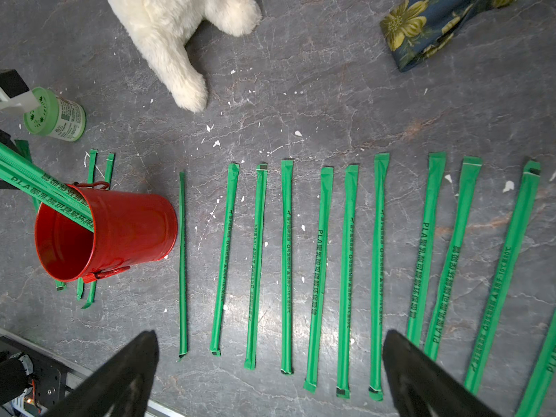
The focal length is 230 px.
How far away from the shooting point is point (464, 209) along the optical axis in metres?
0.226

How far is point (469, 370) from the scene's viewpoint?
0.223 metres

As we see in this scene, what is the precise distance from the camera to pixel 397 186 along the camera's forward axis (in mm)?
247

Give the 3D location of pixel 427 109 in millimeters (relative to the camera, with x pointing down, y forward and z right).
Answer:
(-94, 240, 152)

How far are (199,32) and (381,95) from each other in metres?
0.258

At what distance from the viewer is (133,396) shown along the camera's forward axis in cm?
6.4

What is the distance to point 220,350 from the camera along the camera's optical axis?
0.997ft

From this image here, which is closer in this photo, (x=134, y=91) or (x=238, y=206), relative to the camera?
(x=238, y=206)

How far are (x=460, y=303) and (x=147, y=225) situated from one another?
34.6 centimetres

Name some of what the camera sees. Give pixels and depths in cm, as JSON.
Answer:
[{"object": "green-lidded jar", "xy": [54, 115], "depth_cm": 34.5}, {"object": "floral cloth", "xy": [432, 28], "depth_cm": 22.2}]

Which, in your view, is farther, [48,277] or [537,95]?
[48,277]

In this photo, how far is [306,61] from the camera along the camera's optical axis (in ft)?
0.911

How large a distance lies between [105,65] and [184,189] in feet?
0.831

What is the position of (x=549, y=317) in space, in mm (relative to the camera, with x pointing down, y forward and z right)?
(89, 209, 238)

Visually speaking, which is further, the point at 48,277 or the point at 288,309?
the point at 48,277

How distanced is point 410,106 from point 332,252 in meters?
0.165

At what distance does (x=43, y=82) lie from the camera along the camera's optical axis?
1.402 ft

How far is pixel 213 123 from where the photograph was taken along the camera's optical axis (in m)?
0.314
